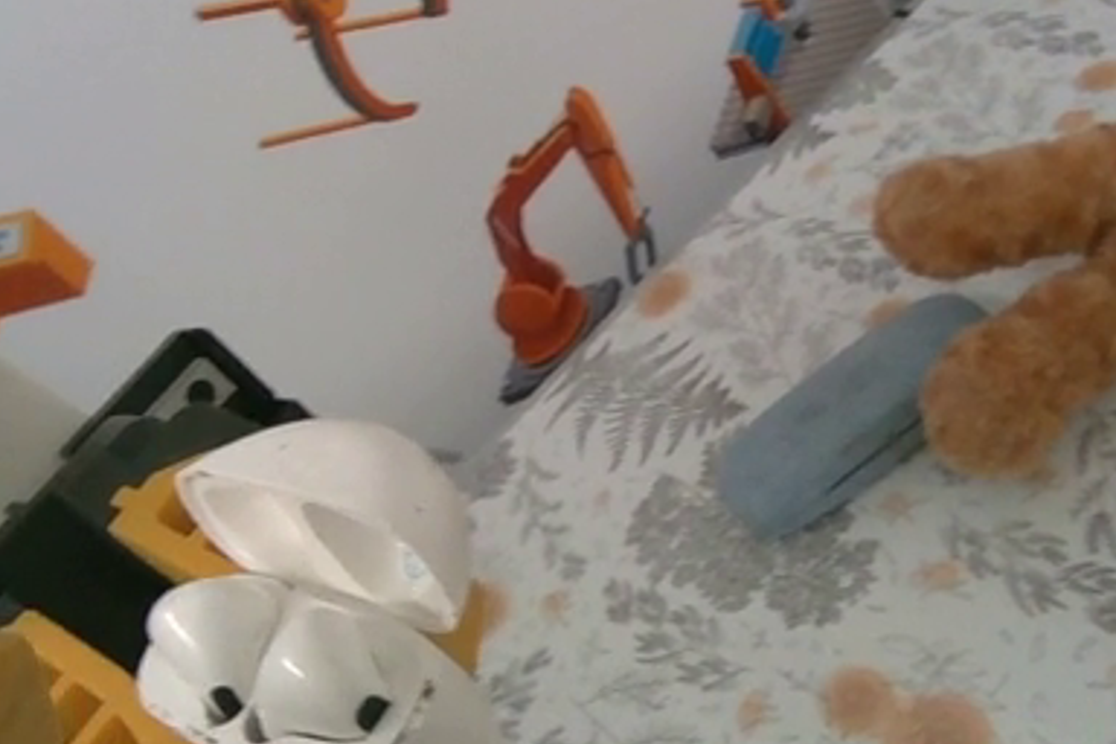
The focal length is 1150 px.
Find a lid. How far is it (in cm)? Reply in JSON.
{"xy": [326, 507], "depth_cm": 13.3}
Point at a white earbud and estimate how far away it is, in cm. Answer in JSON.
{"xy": [210, 626], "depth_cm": 13.5}
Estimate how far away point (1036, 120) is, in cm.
69.1
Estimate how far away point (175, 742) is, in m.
0.142
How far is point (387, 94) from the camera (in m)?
0.734
